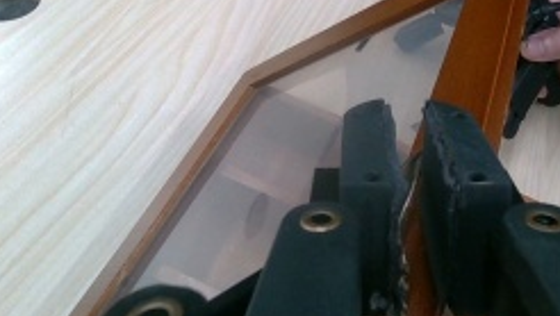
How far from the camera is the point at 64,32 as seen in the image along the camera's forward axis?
0.403 m

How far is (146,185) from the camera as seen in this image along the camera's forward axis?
33.9 cm

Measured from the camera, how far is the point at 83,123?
36.0 cm

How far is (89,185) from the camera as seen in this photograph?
33.6cm

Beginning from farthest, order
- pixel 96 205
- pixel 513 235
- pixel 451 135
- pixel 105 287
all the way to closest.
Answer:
pixel 96 205 > pixel 105 287 > pixel 451 135 > pixel 513 235

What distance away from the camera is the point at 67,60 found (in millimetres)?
389

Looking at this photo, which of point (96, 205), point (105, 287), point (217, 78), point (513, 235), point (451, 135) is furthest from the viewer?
point (217, 78)

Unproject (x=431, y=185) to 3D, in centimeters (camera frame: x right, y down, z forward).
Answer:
(2.8, 0.5, 9.0)

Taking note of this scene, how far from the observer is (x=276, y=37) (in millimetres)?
423

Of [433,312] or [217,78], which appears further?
[217,78]

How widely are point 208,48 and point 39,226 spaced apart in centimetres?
17.6

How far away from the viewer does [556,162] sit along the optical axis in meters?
0.378

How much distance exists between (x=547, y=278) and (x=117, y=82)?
0.364 metres

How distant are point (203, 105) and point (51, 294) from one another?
0.153 meters

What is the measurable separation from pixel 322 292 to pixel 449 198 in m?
0.029

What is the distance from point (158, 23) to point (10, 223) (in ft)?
0.615

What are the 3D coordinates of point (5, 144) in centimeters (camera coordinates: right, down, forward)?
(-17.4, -1.0, 34.7)

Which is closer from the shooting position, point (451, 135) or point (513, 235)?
point (513, 235)

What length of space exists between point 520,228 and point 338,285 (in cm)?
2.8

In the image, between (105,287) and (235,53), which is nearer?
(105,287)

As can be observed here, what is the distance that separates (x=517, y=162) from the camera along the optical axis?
37.4 cm

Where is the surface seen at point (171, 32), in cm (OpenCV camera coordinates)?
(-8.7, -10.3, 41.4)

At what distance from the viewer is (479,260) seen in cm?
7.7
